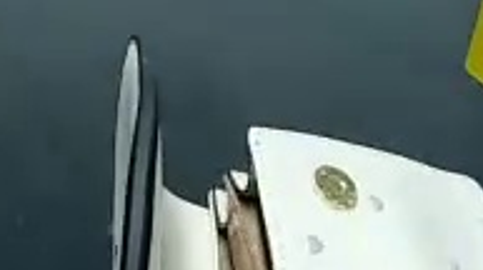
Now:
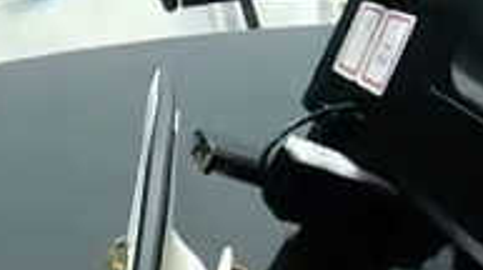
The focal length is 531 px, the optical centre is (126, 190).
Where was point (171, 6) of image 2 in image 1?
out of view
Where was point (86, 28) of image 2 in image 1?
out of view
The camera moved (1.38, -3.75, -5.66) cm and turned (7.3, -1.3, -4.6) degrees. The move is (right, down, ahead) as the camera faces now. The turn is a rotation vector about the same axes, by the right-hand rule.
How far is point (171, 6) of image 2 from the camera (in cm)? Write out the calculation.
Match in image 1: out of view, so can't triangulate
Depth ≈ 109.0 cm
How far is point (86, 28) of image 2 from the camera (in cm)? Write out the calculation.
Match in image 1: out of view, so can't triangulate
Depth ≈ 311.7 cm
